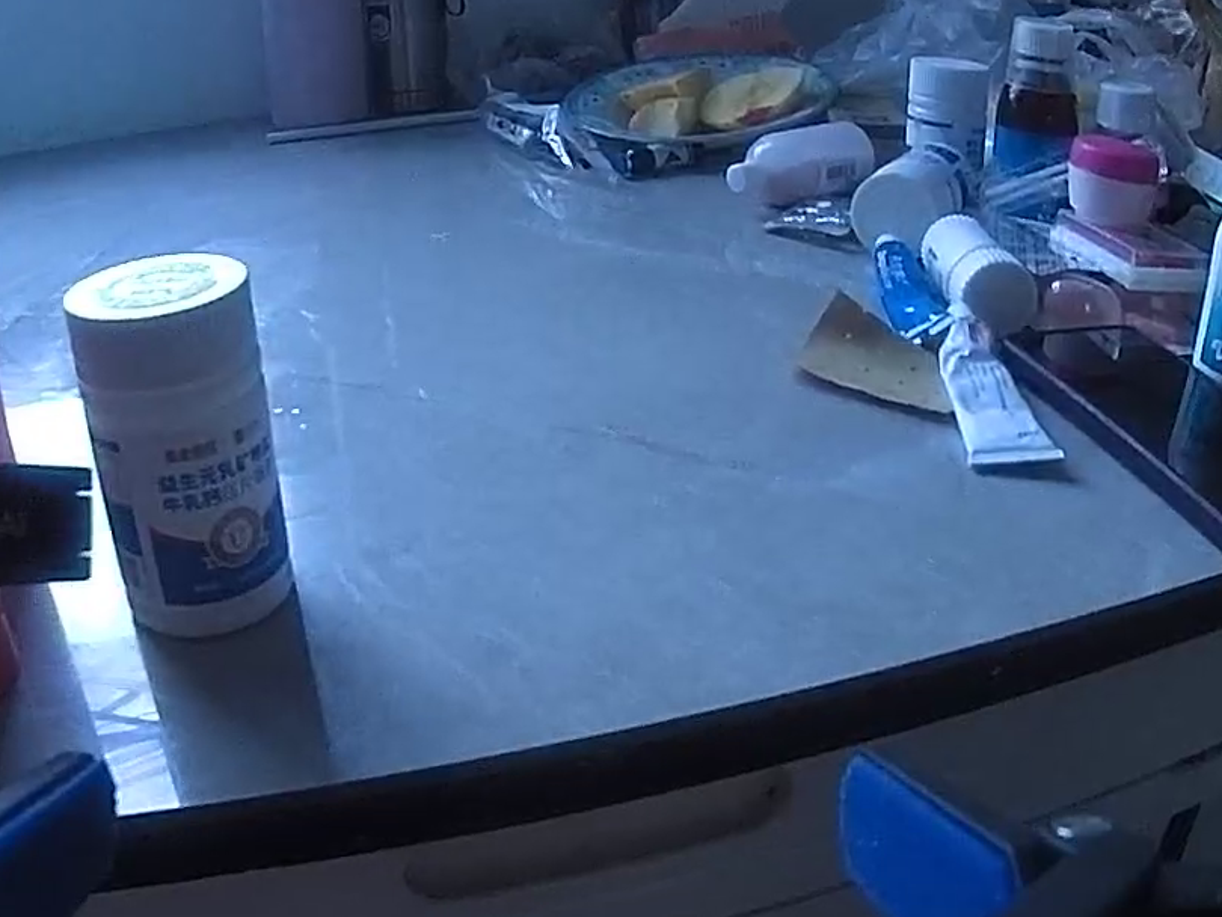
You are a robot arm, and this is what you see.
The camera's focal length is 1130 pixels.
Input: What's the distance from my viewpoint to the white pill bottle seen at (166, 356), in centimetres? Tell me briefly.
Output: The white pill bottle seen at (166, 356) sits 24.7 cm from the camera.
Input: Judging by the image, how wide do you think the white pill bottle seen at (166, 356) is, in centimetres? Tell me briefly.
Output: Measured across, the white pill bottle seen at (166, 356) comes to 4.4 cm.
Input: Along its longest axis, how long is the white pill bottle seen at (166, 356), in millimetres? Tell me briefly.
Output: The longest measurement of the white pill bottle seen at (166, 356) is around 97 mm.
